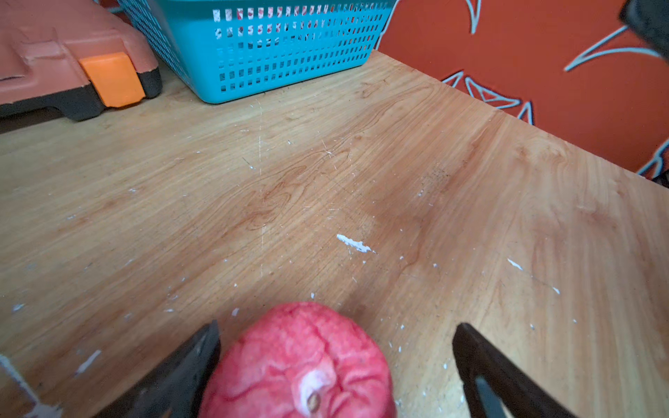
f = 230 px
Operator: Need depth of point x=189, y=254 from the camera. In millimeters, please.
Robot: 156 millimeters.
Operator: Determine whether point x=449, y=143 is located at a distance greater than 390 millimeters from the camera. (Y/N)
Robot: N.
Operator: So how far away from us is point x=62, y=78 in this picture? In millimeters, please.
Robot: 187 millimeters.
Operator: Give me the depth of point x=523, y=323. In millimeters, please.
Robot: 167 millimeters.
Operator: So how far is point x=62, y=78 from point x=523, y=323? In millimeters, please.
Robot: 393 millimeters.
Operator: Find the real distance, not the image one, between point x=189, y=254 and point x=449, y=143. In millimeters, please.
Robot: 300 millimeters.
